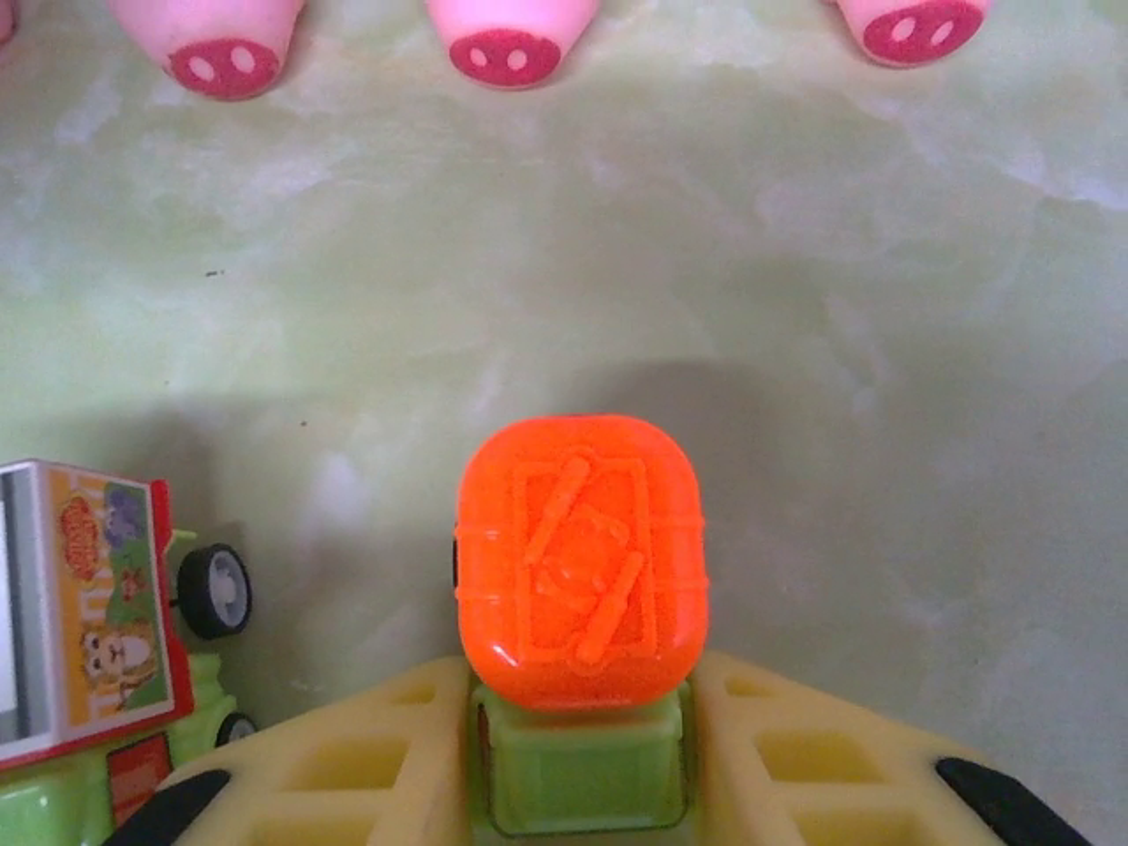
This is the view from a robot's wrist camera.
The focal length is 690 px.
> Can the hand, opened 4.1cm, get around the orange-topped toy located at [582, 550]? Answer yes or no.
yes
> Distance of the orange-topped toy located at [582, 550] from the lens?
Close to 2.7in.
